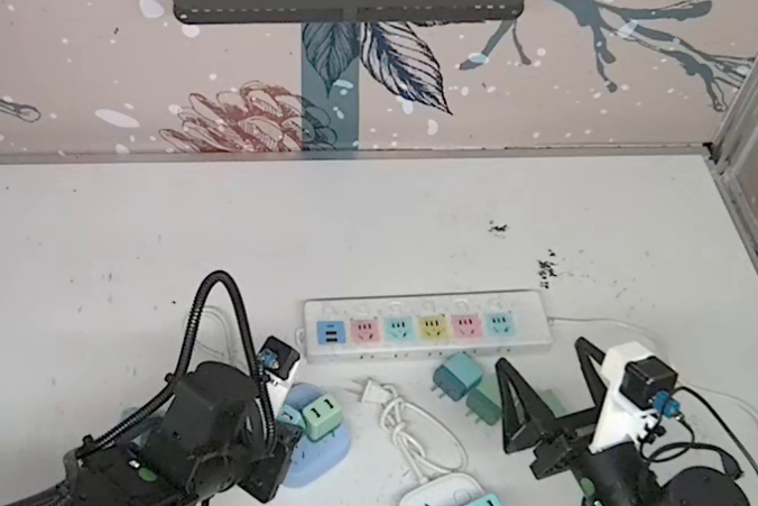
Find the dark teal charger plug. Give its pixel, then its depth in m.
(458, 377), 0.964 m
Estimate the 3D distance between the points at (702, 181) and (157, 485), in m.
0.945
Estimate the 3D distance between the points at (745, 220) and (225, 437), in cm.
91.6
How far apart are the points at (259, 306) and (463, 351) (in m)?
0.264
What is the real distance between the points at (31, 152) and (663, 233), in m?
0.941
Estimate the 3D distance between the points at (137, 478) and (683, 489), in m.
0.405
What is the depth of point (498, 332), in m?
1.002
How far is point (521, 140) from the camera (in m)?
1.271
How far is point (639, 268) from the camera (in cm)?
110.2
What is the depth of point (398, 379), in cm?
98.8
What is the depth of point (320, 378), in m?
0.986
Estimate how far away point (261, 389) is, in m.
0.746
